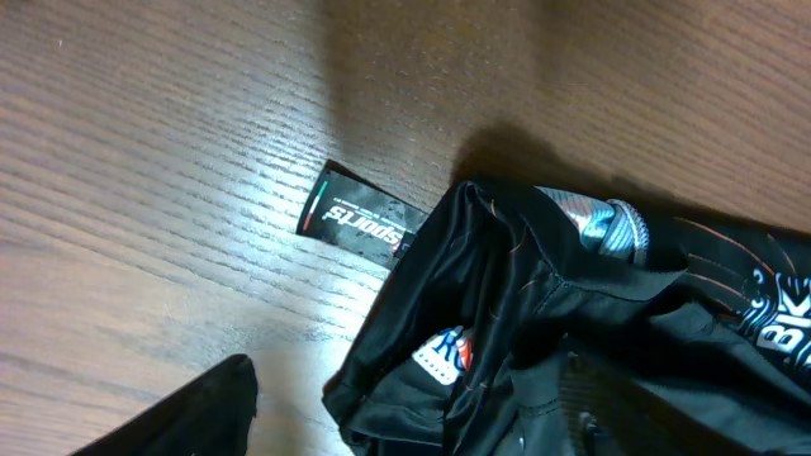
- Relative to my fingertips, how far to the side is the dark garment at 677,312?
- The lateral shift required before the jaws line up with the dark garment at 677,312 is 11cm to the right.
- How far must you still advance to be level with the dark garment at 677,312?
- The forward offset of the dark garment at 677,312 from the gripper's fingertips along the approach axis is 7cm.
